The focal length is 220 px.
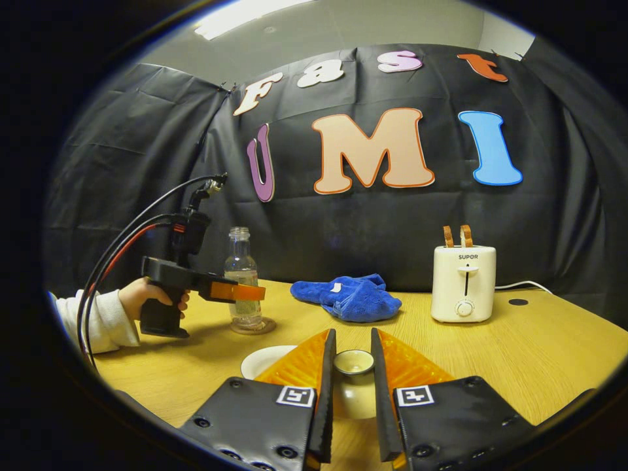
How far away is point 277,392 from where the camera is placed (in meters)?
0.061

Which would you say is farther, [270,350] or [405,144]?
[405,144]

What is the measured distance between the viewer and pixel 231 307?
358mm

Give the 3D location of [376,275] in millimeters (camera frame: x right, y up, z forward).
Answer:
(199, -146, 641)

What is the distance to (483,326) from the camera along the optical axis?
27.1cm

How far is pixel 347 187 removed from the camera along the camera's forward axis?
648mm

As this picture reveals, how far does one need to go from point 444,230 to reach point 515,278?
331mm

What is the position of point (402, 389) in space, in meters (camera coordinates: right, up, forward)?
(0.032, -0.073, 0.058)

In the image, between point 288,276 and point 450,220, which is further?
point 288,276

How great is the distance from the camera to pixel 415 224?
0.565 metres

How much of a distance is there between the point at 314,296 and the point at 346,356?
0.467 meters

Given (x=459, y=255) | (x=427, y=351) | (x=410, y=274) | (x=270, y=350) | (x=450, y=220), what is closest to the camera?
(x=270, y=350)

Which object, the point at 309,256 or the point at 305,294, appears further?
the point at 309,256

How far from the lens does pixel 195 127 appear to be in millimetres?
1006

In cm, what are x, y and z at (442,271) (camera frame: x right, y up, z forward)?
(24.9, -8.1, 34.7)

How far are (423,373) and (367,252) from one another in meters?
0.588

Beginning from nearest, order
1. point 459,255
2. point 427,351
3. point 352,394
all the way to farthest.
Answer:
point 352,394 < point 427,351 < point 459,255

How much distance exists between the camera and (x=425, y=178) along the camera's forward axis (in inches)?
21.19

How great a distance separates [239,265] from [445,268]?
1.261 ft

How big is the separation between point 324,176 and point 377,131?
0.819ft

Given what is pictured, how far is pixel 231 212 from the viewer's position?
2.886 ft

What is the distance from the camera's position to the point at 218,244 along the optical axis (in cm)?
92.4

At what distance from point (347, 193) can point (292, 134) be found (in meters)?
0.366
